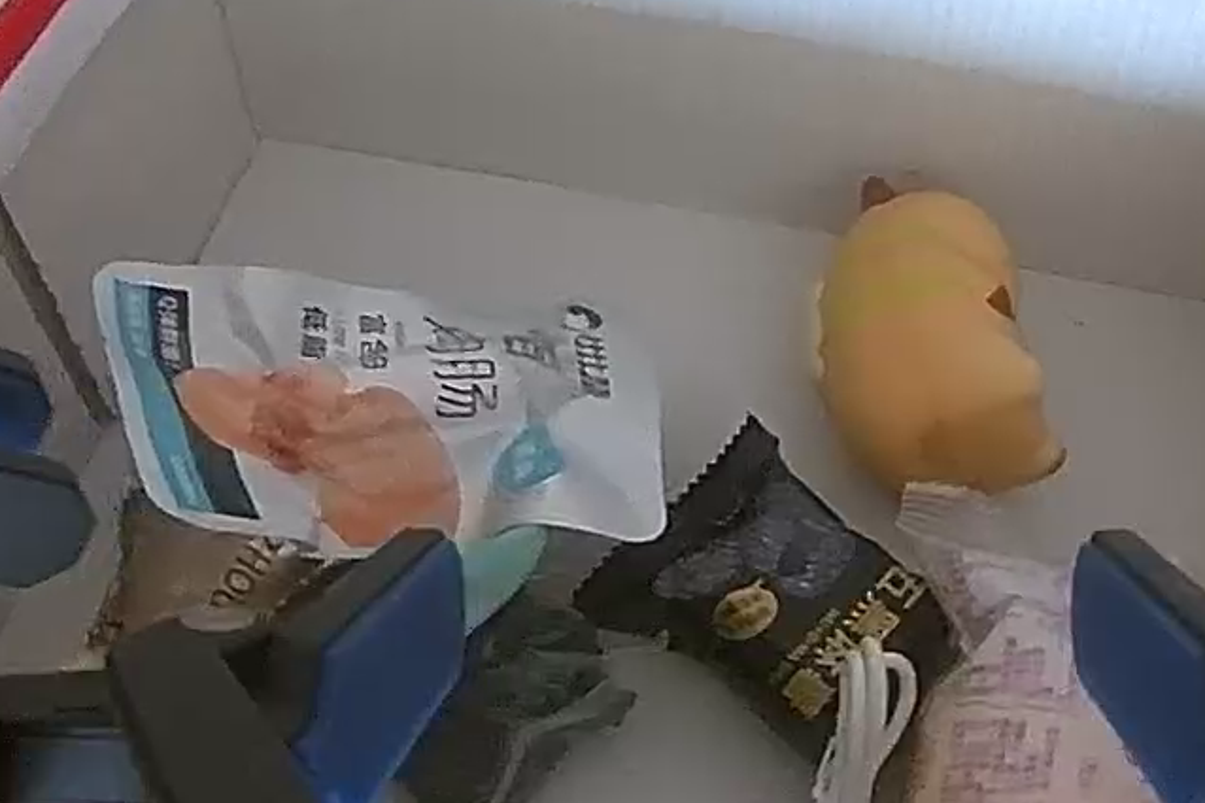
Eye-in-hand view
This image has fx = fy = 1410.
Which direction would be a mistaken instruction for sliding from the sausage pouch over to the black snack packet near 788,601 in this image, left or right? -> left
If we cropped this photo down to only its right half, would the sausage pouch still be in it? -> no
Trimming the image upward from its lower edge, which of the yellow toy or the pale wrapped packet near 1015,771 is the first to be trimmed off? -> the pale wrapped packet
